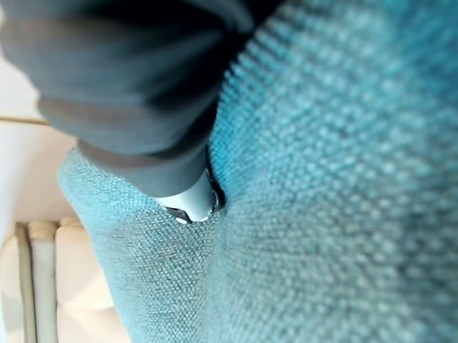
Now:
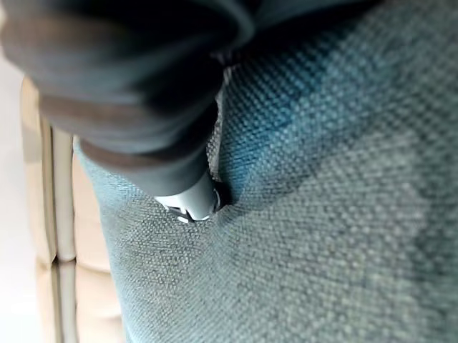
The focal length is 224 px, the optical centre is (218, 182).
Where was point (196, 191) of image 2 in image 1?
moved
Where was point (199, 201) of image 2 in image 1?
moved
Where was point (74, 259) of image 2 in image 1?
out of view
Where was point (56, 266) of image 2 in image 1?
out of view
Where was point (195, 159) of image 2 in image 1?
on the gripper
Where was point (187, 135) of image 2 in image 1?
on the gripper
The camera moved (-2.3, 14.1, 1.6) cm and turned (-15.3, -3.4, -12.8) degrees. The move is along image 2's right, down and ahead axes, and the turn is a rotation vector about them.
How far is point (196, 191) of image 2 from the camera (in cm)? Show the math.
Match in image 1: it moved, so can't triangulate
Depth ≈ 9.3 cm
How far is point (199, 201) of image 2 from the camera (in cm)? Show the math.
Match in image 1: it moved, so can't triangulate
Depth ≈ 9.8 cm
